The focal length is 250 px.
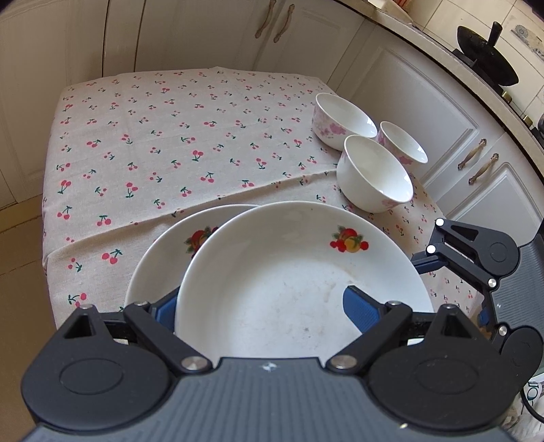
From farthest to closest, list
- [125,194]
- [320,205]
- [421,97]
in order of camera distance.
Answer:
[421,97] → [125,194] → [320,205]

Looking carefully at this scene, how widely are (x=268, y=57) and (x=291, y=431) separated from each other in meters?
0.870

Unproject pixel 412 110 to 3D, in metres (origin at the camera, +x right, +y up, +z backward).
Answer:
(0.488, 0.404, -0.699)

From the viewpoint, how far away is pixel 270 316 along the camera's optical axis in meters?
0.157

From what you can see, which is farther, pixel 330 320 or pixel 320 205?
pixel 320 205

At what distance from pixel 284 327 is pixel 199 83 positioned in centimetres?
38.1

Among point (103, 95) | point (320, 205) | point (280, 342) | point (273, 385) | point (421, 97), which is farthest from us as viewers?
point (421, 97)

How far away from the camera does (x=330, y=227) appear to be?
0.191 m

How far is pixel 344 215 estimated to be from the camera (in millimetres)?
190

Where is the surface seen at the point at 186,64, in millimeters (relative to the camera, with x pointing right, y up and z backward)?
(-228, 452, -566)

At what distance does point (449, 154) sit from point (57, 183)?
3.088 ft

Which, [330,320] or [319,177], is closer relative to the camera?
[330,320]

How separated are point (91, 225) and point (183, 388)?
0.641ft

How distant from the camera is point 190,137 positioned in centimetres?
28.0

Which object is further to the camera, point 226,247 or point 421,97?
point 421,97

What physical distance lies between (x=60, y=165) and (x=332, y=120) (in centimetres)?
34.1

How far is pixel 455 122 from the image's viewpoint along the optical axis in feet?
1.939

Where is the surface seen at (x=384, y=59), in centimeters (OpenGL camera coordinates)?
(41.2, 60.8, -69.5)

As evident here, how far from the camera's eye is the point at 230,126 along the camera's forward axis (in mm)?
316

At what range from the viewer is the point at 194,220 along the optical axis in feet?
0.569

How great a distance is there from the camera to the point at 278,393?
4.7 cm

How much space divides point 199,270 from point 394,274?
0.486 ft

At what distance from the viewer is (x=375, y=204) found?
27.7cm
